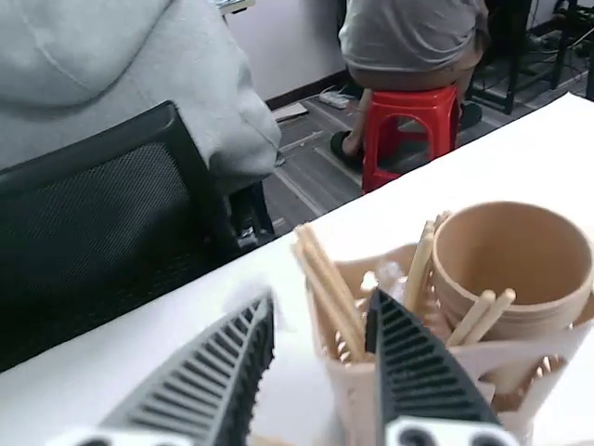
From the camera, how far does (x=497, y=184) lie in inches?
20.02

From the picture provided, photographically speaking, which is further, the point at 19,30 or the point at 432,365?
the point at 19,30

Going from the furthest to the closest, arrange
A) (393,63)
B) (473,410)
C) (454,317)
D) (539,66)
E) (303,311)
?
(539,66) > (393,63) > (303,311) > (454,317) > (473,410)

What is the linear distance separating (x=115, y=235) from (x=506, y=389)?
0.476m

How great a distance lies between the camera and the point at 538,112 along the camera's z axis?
605 millimetres

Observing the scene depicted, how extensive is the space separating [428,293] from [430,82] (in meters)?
1.142

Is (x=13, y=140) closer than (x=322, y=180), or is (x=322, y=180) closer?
(x=13, y=140)

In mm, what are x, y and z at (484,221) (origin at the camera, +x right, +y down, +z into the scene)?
(109, -1, 243)

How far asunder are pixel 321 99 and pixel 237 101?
5.159 ft

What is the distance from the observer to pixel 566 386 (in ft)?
1.077

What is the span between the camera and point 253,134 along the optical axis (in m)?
0.696

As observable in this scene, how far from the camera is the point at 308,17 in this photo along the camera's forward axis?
2.062m

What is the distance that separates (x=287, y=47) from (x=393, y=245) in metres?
1.875

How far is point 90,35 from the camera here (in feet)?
1.754

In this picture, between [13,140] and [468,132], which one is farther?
[468,132]

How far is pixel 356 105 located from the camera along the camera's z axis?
2.029m

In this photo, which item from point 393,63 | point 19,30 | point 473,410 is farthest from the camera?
point 393,63

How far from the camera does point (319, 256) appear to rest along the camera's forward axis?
0.245 metres

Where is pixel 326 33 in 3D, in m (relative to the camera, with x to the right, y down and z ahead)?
(0.149, -0.963, 2.145)

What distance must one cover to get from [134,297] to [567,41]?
2.029 metres

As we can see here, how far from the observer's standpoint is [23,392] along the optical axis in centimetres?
41.9

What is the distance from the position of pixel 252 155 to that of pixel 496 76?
5.722 feet

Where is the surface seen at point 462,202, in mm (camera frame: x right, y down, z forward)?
(196, -25, 496)
